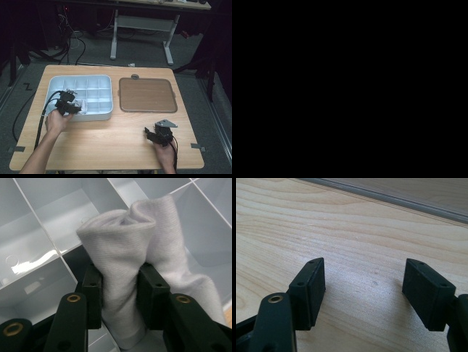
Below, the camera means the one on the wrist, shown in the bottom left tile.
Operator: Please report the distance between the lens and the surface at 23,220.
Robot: Its depth is about 23.0cm.
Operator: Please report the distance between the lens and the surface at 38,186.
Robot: Its depth is about 20.8cm.
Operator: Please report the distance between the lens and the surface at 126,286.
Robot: Its depth is about 8.9cm.
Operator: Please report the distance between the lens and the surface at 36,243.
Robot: Its depth is about 22.8cm.
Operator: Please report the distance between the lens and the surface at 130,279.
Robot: Its depth is about 8.9cm.
